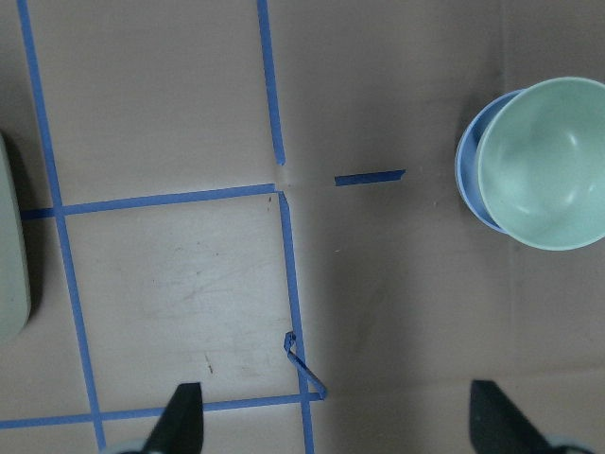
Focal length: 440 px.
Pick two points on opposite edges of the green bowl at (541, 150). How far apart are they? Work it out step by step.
Actual span ≈ 13.9 cm
Edge pixels: (540, 83), (540, 248)
Span in pixels = 248 - 83 = 165 px
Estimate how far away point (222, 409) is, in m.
0.494
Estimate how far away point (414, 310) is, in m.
0.475
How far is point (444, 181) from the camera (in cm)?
45.6
